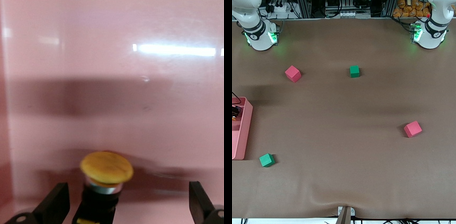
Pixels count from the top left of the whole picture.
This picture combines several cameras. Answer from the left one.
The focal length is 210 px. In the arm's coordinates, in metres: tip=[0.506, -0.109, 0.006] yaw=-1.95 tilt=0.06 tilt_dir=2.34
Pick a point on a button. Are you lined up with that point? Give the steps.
Button: at (107, 168)
Where the gripper would land: (130, 180)
Error right in the picture: about -0.015 m
Error up in the picture: about 0.023 m
Picture right, in the arm's axes = (cos(yaw), sin(yaw)) = (cos(-1.95), sin(-1.95)) = (-0.370, -0.929)
Picture up, in the arm's axes = (-sin(yaw), cos(yaw)) = (0.929, -0.370)
Move = error right * picture right + error up * picture up = -0.015 * (-0.370, -0.929) + 0.023 * (0.929, -0.370) = (0.027, 0.005) m
New position = tip + move = (0.506, -0.109) + (0.027, 0.005) = (0.533, -0.104) m
Distance to move = sqrt(0.027^2 + 0.005^2) = 0.027 m
Lined up (within 0.02 m)? 0.027 >= 0.02, so no
